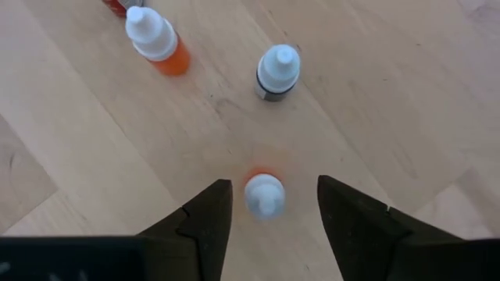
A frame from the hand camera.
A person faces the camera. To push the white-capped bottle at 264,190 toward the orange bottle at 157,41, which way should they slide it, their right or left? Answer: right
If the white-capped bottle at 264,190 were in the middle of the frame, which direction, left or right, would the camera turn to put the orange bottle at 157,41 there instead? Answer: left
